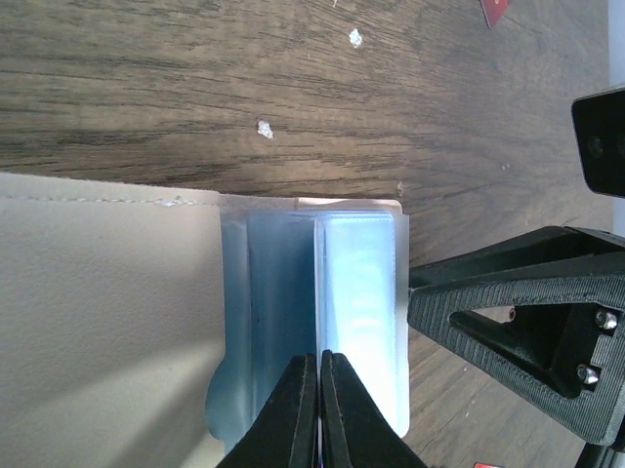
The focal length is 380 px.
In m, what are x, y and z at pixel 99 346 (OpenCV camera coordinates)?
(-0.050, 0.025, 0.088)

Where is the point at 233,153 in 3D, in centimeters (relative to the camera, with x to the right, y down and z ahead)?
(-2.5, -2.6, 11.7)

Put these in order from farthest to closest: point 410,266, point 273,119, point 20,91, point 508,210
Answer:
point 508,210 → point 410,266 → point 273,119 → point 20,91

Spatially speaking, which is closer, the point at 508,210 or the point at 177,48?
the point at 177,48

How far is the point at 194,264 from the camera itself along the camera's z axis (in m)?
0.105

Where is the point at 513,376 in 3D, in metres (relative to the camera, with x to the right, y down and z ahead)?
(0.072, 0.051, 0.139)

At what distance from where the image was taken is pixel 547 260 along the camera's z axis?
165 millimetres

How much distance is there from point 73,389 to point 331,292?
0.239 ft

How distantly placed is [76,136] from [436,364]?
0.185 m

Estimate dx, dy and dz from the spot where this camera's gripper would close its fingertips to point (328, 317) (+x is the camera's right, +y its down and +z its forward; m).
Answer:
(0.003, -0.009, 0.027)

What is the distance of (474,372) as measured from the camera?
228 mm

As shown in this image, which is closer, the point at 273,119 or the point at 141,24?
the point at 141,24

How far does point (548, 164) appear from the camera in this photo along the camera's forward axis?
31.6 cm

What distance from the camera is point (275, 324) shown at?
10.8 cm

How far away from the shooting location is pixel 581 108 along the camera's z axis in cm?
15.6

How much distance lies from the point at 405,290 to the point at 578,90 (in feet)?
1.168

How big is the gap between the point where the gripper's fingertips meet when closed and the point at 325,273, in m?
0.035

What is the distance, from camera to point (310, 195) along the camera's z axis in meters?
0.138

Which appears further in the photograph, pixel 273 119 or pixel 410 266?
pixel 410 266

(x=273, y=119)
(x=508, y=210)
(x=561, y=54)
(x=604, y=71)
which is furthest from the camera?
(x=604, y=71)

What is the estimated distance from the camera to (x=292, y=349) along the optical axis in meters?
0.104

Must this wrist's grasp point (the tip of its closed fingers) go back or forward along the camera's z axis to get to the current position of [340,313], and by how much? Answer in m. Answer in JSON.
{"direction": "forward", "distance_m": 0.032}

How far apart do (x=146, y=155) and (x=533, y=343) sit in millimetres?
165

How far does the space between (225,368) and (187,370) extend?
0.011 m

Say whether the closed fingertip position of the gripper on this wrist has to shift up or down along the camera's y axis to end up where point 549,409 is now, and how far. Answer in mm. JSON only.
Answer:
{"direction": "down", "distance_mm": 27}

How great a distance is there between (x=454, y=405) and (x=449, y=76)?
181 mm

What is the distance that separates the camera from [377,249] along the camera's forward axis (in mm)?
139
